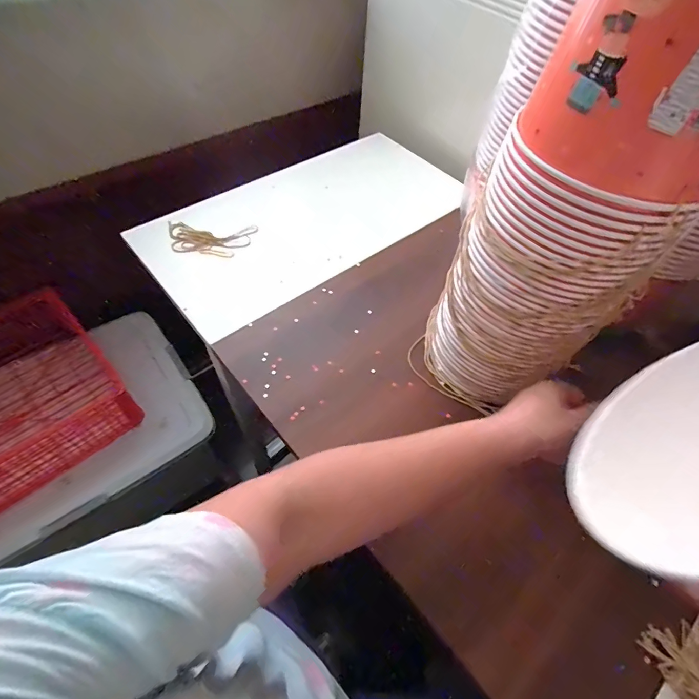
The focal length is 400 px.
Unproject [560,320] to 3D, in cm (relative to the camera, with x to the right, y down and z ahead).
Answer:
(19.9, -2.8, 37.7)

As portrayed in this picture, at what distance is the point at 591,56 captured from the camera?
0.25 m

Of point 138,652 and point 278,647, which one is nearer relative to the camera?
point 138,652

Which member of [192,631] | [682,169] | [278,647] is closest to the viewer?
[192,631]

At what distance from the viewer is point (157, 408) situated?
0.95 m

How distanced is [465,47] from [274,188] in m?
0.63

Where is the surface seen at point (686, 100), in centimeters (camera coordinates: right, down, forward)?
(19.7, -14.6, 23.4)

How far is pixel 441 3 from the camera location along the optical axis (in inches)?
34.89

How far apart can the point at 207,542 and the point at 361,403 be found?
284 mm

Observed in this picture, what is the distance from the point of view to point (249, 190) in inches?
29.14

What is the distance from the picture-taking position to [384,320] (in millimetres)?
570

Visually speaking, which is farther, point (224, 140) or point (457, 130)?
point (457, 130)

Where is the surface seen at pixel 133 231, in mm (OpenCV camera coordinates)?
(-348, -190, 643)

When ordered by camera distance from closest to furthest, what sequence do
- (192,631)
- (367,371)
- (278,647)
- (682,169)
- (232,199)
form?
(192,631) < (682,169) < (278,647) < (367,371) < (232,199)

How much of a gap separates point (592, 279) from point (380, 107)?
899 millimetres

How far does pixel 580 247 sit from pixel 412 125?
3.053ft

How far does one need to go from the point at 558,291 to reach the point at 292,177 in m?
0.59

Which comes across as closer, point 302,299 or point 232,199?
point 302,299

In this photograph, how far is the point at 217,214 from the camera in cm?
71.4

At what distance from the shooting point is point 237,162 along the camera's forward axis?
3.285 feet

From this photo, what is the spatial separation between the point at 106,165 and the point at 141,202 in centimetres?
14.2

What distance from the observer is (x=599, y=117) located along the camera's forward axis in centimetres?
26.3

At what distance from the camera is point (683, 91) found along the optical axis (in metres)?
0.23
